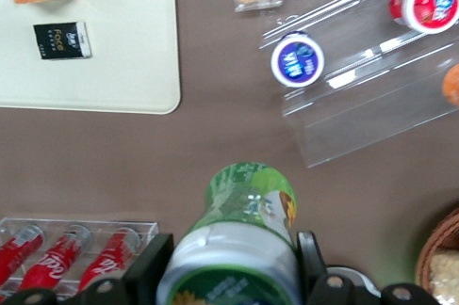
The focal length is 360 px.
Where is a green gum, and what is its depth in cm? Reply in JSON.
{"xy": [241, 258], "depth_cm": 12.0}
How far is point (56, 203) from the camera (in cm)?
68.9
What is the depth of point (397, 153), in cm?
58.9
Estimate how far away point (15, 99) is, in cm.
62.8
